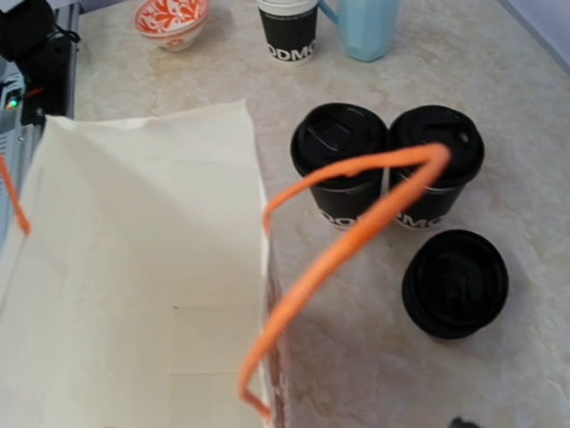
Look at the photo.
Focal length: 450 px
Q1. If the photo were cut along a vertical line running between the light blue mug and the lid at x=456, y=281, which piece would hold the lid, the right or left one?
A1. Right.

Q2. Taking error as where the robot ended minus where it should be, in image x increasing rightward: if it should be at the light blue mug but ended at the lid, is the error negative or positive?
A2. Positive.

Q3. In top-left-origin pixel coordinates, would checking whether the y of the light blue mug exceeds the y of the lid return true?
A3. No.

